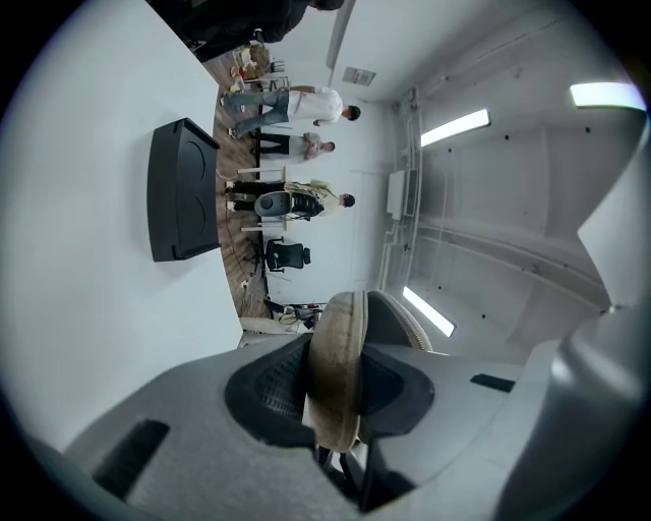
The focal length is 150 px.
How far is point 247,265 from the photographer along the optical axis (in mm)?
2510

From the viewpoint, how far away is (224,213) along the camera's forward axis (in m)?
1.71

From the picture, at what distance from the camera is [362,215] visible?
337.4 centimetres

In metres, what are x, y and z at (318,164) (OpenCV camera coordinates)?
(-0.155, -2.011, 2.910)

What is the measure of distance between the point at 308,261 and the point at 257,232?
4.058 ft

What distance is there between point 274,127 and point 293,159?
836 mm

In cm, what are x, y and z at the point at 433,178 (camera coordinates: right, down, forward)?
(205.9, -156.8, 238.8)

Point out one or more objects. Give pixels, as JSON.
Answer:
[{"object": "case", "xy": [336, 378]}]

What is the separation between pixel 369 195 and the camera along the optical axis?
3252 millimetres

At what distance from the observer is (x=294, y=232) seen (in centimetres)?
329.9

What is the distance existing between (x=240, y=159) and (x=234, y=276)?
1.82 metres

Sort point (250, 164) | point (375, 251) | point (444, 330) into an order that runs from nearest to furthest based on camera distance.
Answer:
point (444, 330) < point (250, 164) < point (375, 251)

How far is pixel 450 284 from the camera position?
7.776 feet

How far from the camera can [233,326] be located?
0.50 m

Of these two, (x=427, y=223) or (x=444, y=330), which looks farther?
(x=427, y=223)

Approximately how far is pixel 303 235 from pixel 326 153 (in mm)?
1848

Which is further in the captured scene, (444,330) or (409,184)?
(409,184)

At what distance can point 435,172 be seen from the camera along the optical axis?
90.65 inches
